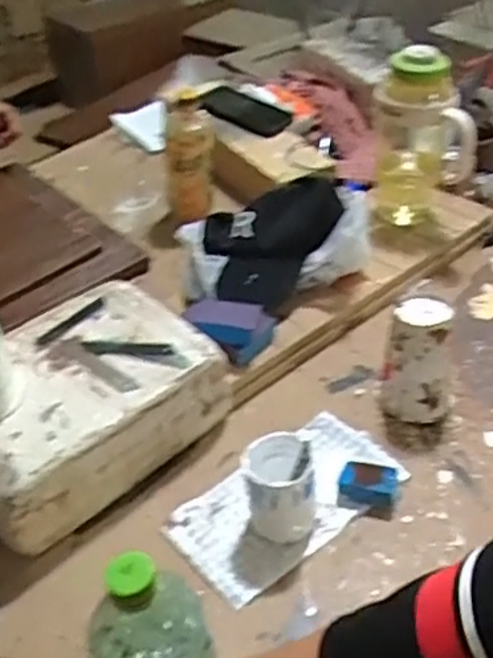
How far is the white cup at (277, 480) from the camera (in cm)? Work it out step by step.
Edges: (274, 432), (285, 543)
Physical size ≈ 10.2 cm
Apparent size = √((285 - 274)² + (543 - 432)²) = 112 px
Focal length ≈ 770 px
Depth = focal length × physical size / apparent size = 770 × 10.2 / 112 = 70.1 cm
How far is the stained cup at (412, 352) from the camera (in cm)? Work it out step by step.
Edges: (422, 296), (414, 424)
Physical size ≈ 13.6 cm
Apparent size = √((422 - 414)² + (424 - 296)²) = 128 px
Depth = focal length × physical size / apparent size = 770 × 13.6 / 128 = 81.8 cm
